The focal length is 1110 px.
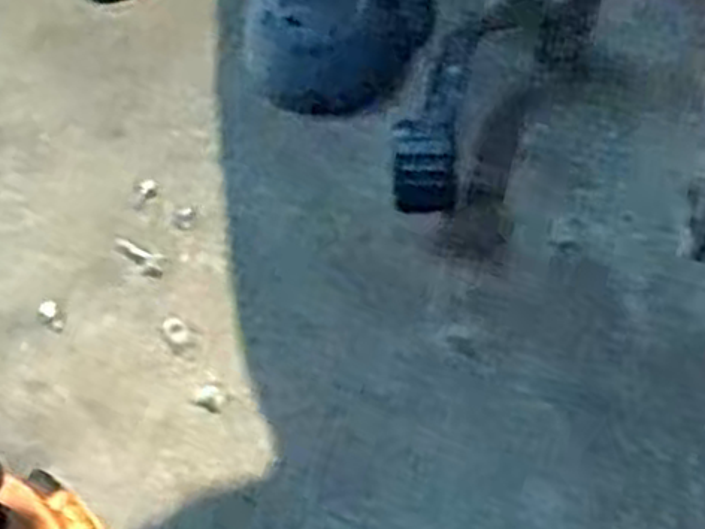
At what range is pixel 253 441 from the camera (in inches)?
23.22

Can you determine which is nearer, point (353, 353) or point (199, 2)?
point (353, 353)

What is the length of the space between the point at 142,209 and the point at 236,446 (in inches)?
6.04

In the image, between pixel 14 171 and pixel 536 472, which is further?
pixel 14 171

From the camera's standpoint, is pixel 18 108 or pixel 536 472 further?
pixel 18 108

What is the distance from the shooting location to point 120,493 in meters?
0.570

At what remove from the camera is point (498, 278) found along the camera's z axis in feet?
2.082

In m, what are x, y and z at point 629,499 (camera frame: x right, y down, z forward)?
(0.139, 0.117, 0.579)

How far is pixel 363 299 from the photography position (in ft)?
2.057

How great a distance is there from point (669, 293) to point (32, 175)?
14.75 inches

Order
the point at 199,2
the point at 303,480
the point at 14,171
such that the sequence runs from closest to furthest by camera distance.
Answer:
the point at 303,480 < the point at 14,171 < the point at 199,2

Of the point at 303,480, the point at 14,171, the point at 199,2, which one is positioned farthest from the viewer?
the point at 199,2

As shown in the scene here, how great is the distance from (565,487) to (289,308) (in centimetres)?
17.3

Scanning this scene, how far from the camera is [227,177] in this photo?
0.663m

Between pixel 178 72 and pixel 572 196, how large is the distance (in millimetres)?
257

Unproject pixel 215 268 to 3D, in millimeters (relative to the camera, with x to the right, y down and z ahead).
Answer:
(-78, 2, 637)

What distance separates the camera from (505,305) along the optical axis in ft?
2.059

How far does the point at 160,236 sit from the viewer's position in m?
0.640

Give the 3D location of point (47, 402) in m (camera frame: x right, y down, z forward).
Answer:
(-0.162, 0.073, 0.593)

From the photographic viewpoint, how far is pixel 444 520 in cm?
57.5

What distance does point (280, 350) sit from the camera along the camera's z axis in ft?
2.001

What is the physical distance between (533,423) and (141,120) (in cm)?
29.6

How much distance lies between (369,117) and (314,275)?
0.347 feet
